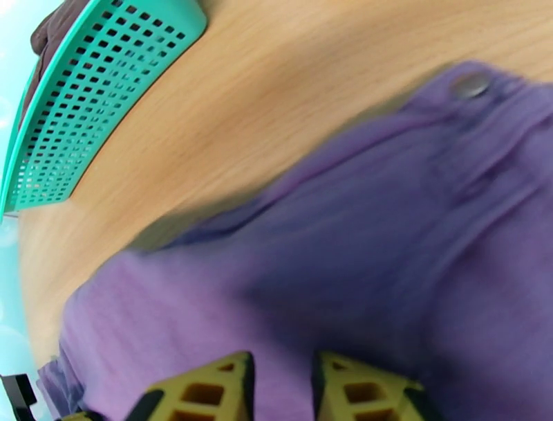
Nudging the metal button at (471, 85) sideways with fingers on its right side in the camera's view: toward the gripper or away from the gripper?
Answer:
toward the gripper
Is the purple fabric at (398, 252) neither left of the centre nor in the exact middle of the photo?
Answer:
yes
